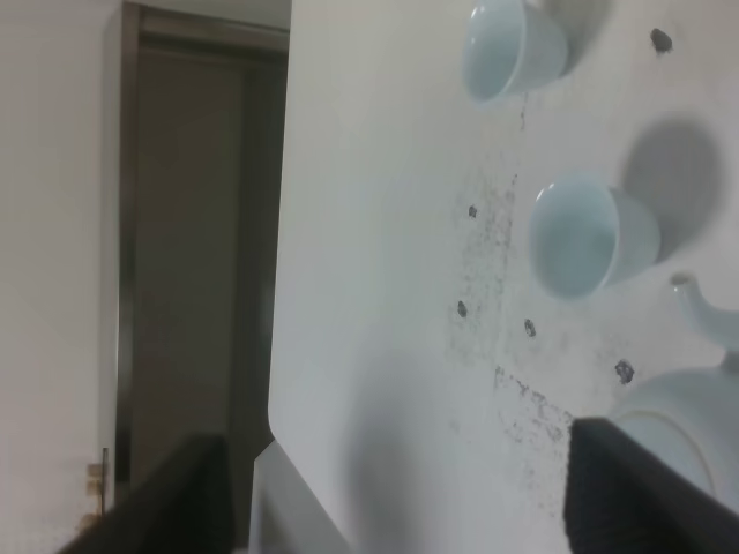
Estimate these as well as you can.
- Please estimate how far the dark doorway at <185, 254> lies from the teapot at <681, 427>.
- 1287mm
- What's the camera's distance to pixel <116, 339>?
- 1306mm
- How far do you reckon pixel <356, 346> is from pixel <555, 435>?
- 276mm
